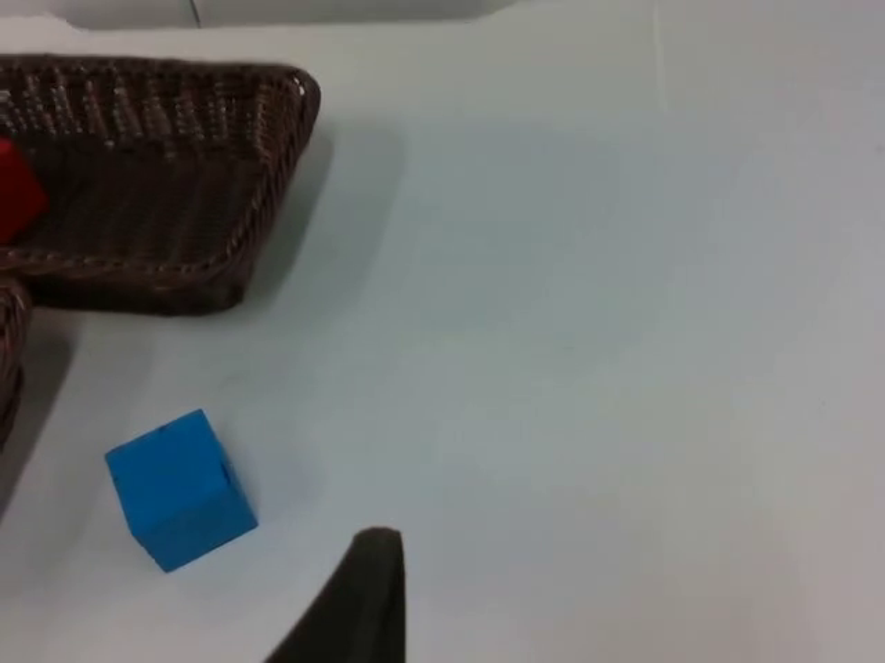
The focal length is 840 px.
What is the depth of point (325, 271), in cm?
53.1
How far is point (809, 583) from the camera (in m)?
0.39
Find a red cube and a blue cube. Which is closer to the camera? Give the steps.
Red cube: at (22, 199), depth: about 54.7 cm
Blue cube: at (185, 507), depth: about 38.5 cm
Comparison: 38.5 < 54.7
Closer: blue cube
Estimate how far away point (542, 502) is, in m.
0.42
